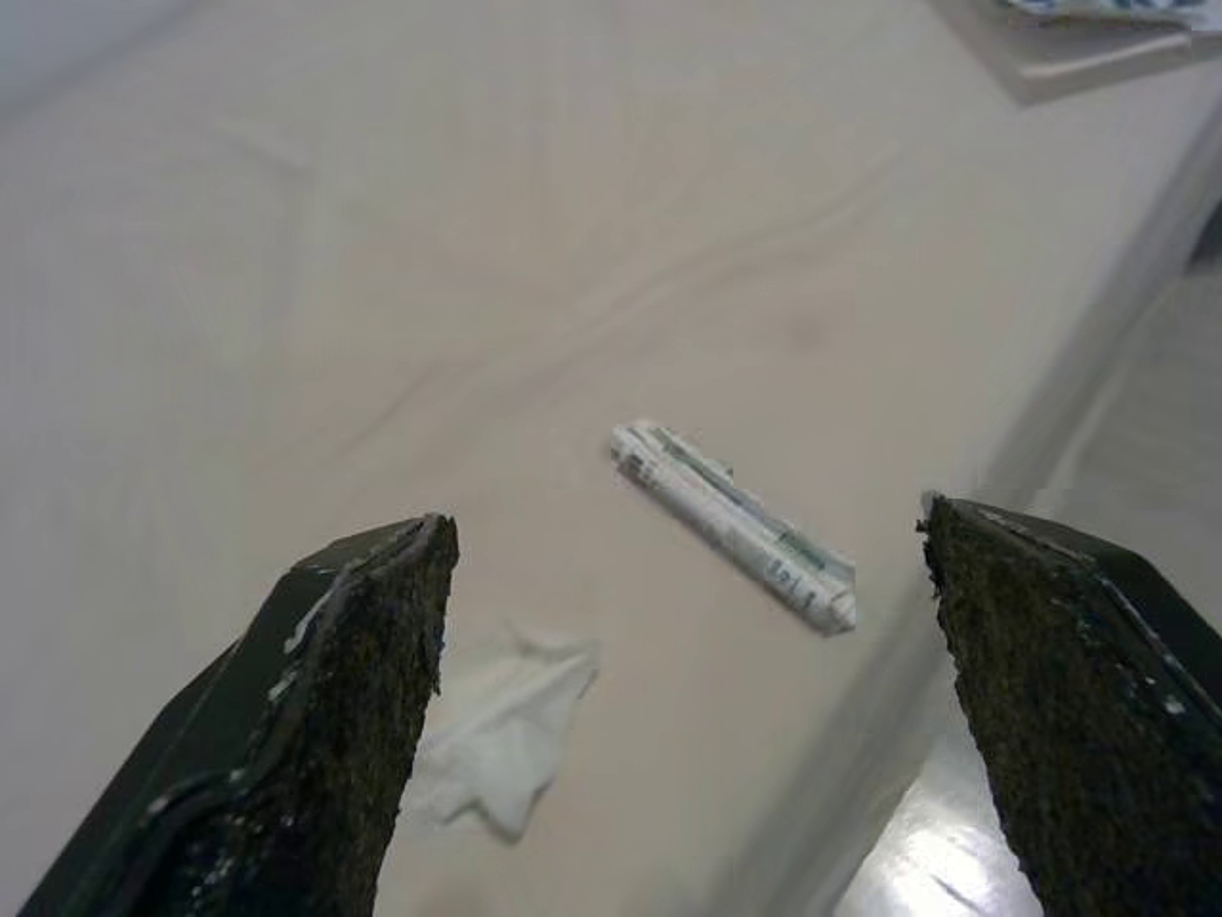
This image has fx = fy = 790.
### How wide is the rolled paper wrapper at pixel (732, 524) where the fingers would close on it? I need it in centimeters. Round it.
3 cm

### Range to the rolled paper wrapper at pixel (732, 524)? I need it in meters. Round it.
0.38 m

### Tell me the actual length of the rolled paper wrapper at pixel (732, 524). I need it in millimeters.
154 mm

